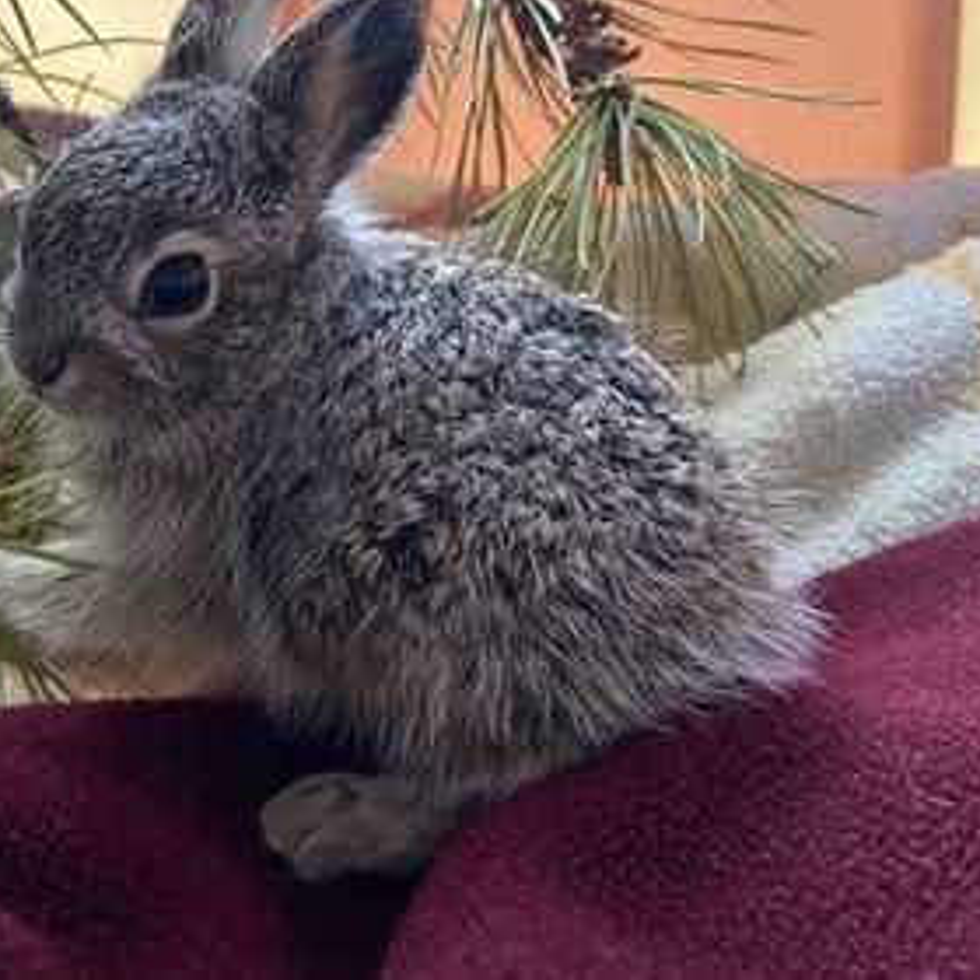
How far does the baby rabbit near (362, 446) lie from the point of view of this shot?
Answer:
36.0 cm
